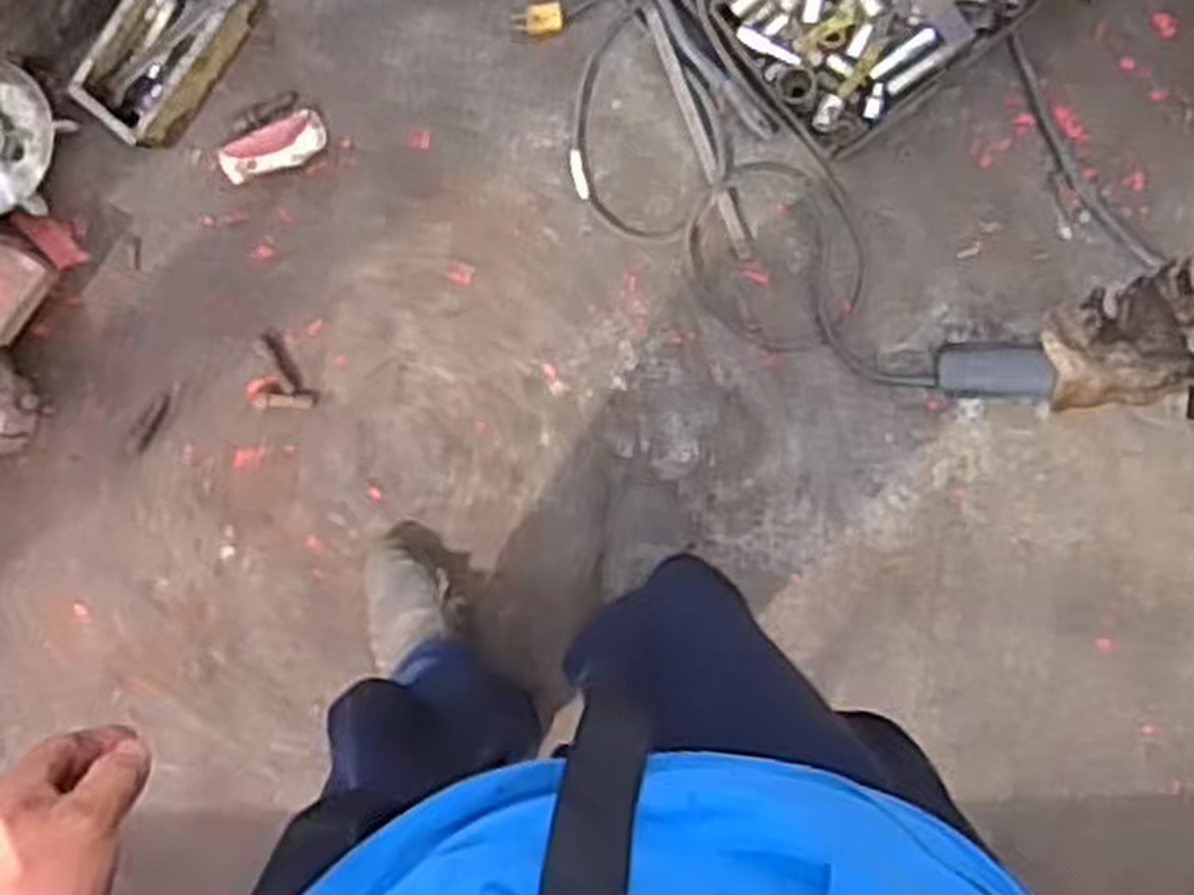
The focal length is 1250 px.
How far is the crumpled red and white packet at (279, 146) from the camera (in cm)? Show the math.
Opposite edges: (222, 174), (326, 126)
True size ≈ 12.6 cm
Size in the image = sqrt((326 - 222)^2 + (174 - 126)^2) = 115 px
Distance = focal length * true size / size in the image = 1250 * 12.6 / 115 = 137.0 cm
